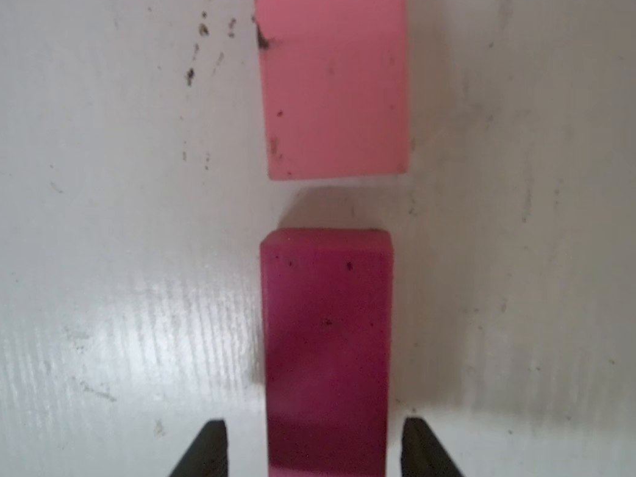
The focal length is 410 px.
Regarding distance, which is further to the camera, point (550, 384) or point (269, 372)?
point (550, 384)

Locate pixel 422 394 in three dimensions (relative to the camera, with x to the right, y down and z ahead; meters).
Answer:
(0.030, 0.042, 0.123)

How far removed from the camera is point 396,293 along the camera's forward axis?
0.114 metres

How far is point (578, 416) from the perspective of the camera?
4.75 inches

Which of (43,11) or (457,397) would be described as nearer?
(43,11)

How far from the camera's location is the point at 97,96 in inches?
3.93

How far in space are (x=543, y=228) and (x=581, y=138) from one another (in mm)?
22

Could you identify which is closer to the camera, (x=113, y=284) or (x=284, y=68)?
(x=284, y=68)

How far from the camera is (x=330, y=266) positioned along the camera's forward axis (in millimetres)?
90

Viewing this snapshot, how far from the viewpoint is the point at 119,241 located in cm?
11.0

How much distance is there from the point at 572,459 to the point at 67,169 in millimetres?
160

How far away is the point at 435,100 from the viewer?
0.324 ft

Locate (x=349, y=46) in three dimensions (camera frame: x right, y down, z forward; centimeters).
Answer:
(0.6, -3.7, 8.3)

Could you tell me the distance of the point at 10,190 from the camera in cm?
10.7

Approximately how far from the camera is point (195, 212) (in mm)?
107

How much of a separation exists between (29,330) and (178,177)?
63 mm

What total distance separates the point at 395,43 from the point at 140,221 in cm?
7.6
